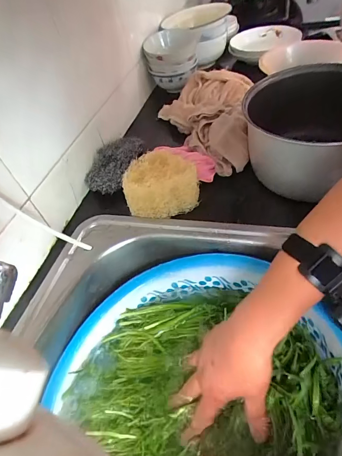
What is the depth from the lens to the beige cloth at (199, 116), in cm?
55.3
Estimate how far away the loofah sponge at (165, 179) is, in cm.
45.4
